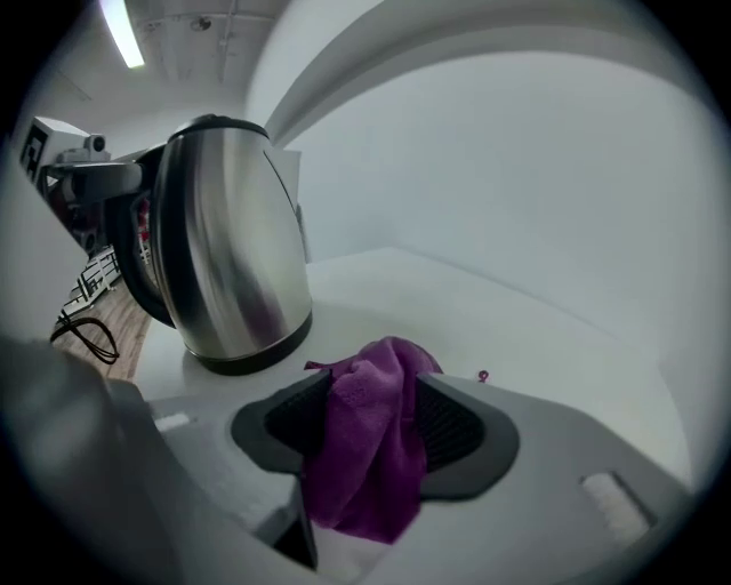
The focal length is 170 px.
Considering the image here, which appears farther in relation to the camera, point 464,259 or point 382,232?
point 382,232

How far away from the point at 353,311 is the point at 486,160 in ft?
1.268

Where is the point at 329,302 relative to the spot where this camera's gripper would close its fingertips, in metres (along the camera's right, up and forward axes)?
(-0.064, 0.030, 0.191)

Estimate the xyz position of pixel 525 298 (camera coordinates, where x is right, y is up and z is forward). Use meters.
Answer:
(0.325, -0.020, 0.288)

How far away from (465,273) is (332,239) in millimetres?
620

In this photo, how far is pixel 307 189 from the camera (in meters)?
0.841

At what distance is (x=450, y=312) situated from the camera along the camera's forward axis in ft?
0.889

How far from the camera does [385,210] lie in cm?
51.0

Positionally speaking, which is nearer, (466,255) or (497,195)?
(497,195)

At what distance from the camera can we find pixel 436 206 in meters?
0.380

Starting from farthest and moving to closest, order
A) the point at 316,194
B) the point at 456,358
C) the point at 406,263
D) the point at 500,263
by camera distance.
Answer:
1. the point at 316,194
2. the point at 406,263
3. the point at 500,263
4. the point at 456,358

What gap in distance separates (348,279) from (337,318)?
120mm

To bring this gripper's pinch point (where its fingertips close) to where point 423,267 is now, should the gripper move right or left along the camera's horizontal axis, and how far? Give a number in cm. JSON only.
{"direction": "right", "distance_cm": 13.7}

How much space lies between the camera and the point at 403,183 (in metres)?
0.424

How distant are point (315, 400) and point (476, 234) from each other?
40.4 centimetres

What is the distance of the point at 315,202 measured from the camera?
81.7cm

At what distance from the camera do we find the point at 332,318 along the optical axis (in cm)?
26.4

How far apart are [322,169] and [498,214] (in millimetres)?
735

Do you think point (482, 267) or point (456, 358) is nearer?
point (456, 358)

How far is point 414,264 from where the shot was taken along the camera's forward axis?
42.9 cm

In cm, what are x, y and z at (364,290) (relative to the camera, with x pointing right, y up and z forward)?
(-1.0, -0.3, 32.7)

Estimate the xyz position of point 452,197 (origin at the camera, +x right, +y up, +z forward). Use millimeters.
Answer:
(186, 208, 341)

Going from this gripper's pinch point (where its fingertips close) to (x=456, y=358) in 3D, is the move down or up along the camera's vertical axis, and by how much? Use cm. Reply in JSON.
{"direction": "down", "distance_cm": 3.4}

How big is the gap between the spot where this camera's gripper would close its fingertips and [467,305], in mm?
255

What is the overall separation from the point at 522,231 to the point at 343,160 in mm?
625

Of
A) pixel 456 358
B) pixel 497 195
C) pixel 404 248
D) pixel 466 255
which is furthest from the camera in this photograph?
pixel 404 248

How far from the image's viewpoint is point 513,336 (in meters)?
0.216
